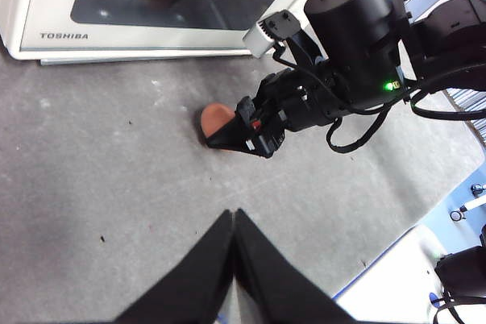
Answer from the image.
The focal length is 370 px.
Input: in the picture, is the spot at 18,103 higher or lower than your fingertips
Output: higher
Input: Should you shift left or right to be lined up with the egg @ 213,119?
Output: left
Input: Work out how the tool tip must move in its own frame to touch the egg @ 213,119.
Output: 2.5 centimeters left, 6.0 centimeters down, 28.1 centimeters forward
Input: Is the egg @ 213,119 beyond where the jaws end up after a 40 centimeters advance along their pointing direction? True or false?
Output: false
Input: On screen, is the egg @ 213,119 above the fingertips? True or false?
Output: true
